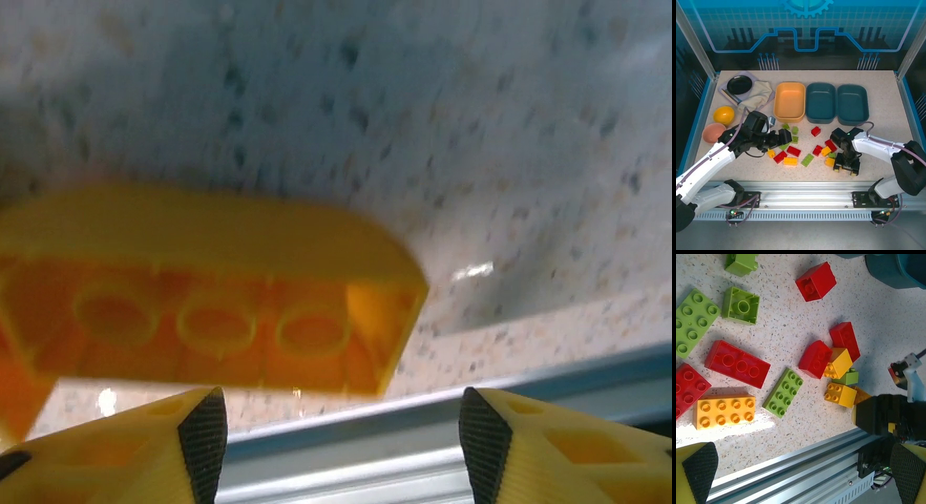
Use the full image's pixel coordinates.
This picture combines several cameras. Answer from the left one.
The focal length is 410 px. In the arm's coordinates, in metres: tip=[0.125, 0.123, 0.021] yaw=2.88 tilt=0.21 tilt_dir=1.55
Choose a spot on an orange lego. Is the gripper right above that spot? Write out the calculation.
Orange lego: pixel (211, 295)
Where the gripper would land: (339, 347)
Error right in the image: about -0.021 m
Error up in the image: about 0.041 m
Image right, in the arm's axes = (cos(yaw), sin(yaw)) = (cos(2.88), sin(2.88)) = (-0.966, 0.259)
Image up, in the arm's axes = (-sin(yaw), cos(yaw)) = (-0.259, -0.966)
Move = error right * image right + error up * image up = -0.021 * (-0.966, 0.259) + 0.041 * (-0.259, -0.966) = (0.010, -0.045) m
New position = tip + move = (0.125, 0.123) + (0.010, -0.045) = (0.135, 0.078) m
Distance to move = sqrt(0.010^2 + (-0.045)^2) = 0.046 m
Lined up (within 0.02 m)? 0.046 >= 0.02, so no
